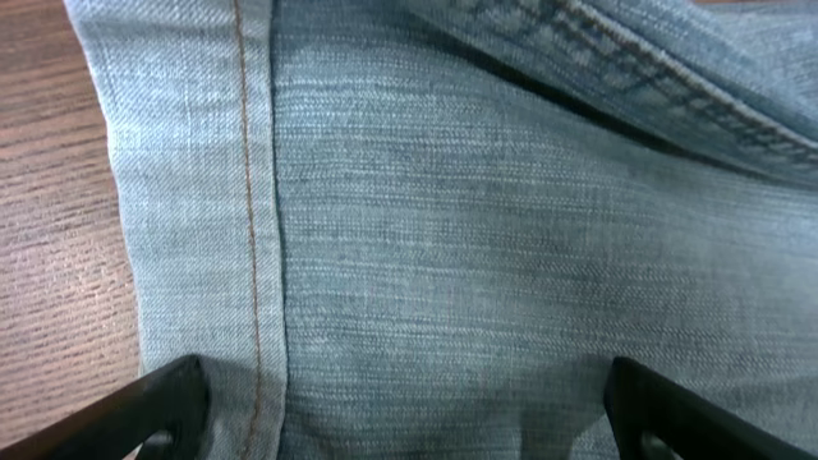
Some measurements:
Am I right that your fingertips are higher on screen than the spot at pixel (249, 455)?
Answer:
yes
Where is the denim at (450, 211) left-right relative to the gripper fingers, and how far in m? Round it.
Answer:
right 0.01 m
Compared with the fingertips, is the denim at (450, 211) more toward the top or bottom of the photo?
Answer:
top
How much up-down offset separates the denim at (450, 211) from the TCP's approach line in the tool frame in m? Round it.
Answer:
up 0.03 m
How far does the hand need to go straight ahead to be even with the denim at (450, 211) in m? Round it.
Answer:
0.03 m
